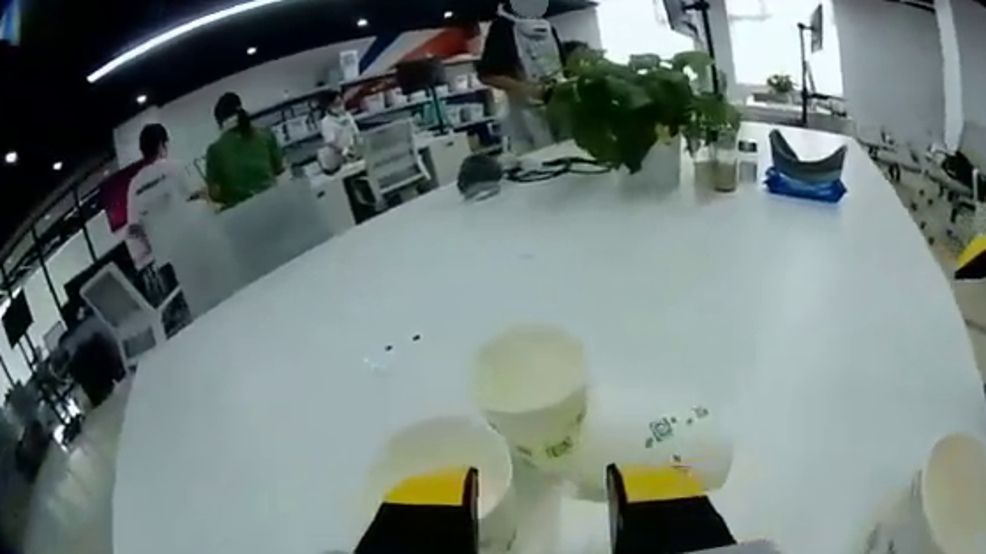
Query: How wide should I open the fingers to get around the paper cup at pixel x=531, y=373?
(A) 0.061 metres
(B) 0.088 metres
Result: A
